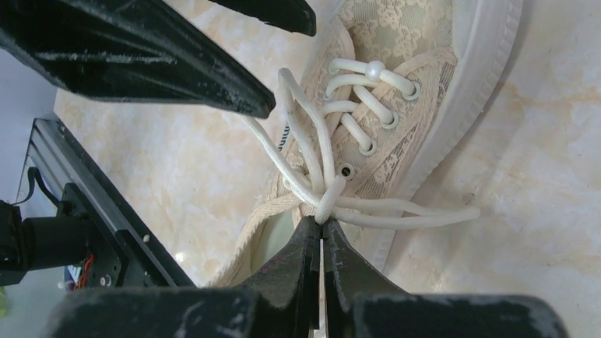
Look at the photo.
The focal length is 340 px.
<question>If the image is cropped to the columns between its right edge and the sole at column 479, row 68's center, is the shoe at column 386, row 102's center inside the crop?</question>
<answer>No.</answer>
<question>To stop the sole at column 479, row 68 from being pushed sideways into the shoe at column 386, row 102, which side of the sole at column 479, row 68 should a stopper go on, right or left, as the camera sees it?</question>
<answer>Left.</answer>
